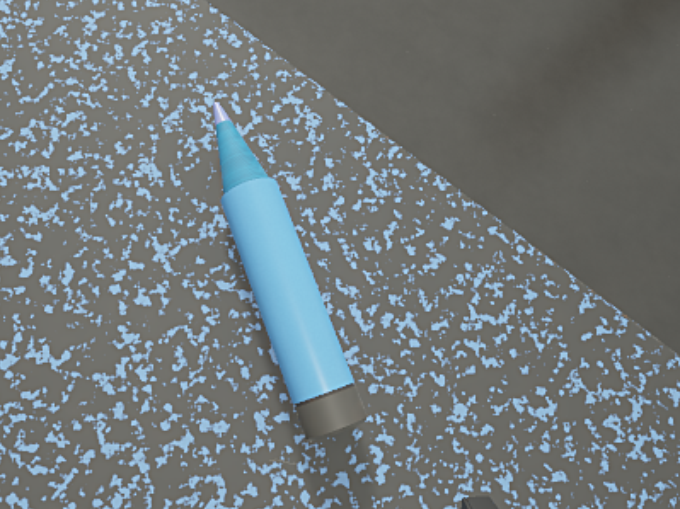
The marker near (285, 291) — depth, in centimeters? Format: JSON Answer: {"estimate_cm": 16.1}
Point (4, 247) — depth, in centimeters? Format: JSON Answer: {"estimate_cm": 16.3}
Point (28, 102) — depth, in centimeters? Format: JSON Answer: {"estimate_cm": 17.8}
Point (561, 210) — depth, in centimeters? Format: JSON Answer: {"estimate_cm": 101.3}
